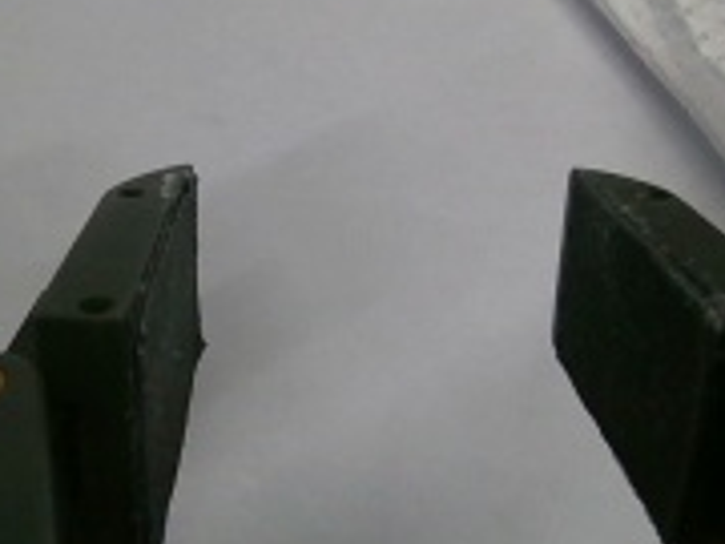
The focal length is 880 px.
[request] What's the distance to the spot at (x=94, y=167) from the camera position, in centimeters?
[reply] Around 14 cm.
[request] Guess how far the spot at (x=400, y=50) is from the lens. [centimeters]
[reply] Roughly 16 cm from the viewpoint.
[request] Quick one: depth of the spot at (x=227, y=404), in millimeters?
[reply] The camera is 132 mm from the spot at (x=227, y=404).
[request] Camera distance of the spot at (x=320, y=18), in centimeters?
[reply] 16 cm, roughly.
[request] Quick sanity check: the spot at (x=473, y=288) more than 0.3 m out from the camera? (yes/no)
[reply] No
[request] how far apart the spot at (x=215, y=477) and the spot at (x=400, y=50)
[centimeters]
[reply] Roughly 8 cm.
